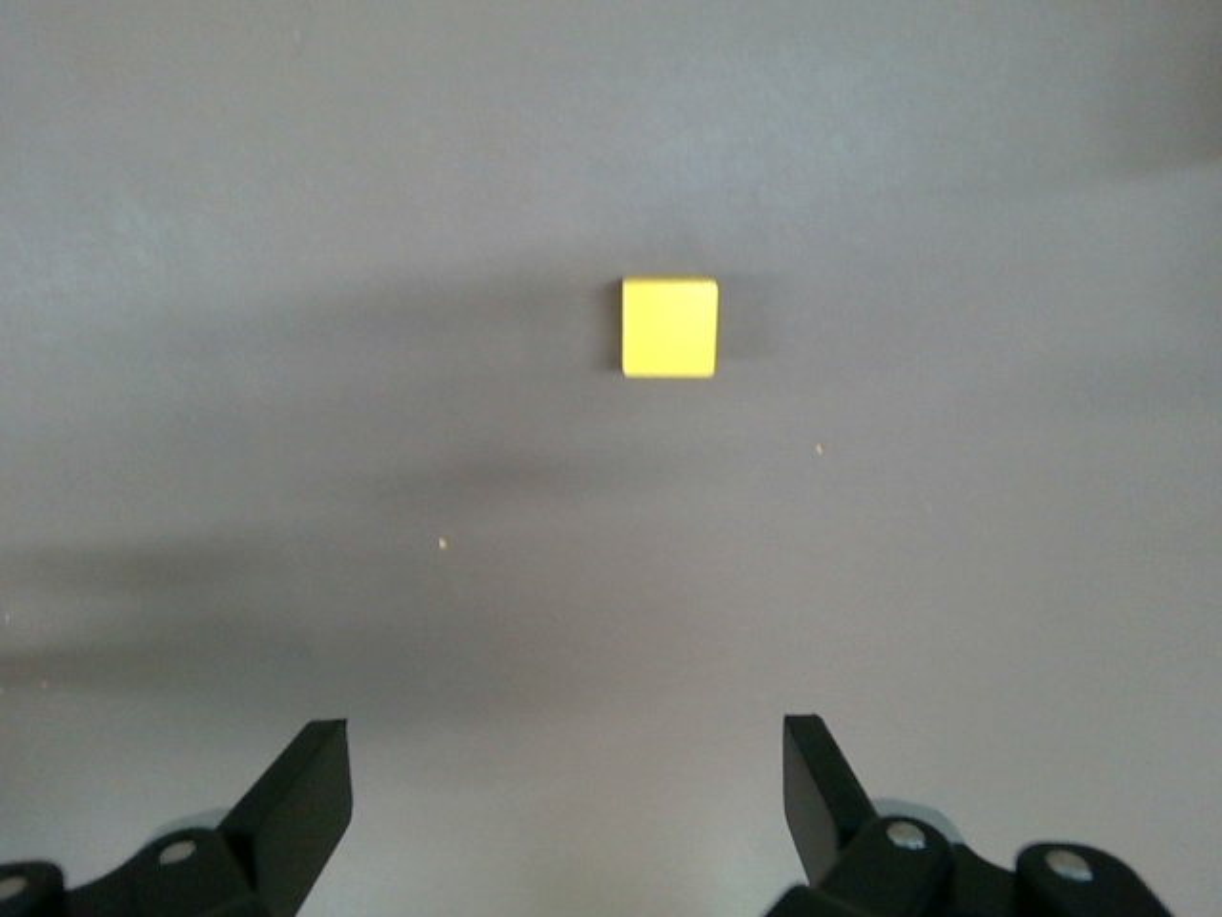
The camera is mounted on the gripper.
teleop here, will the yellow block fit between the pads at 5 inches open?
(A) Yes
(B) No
A
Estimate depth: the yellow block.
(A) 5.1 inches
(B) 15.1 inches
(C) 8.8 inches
B
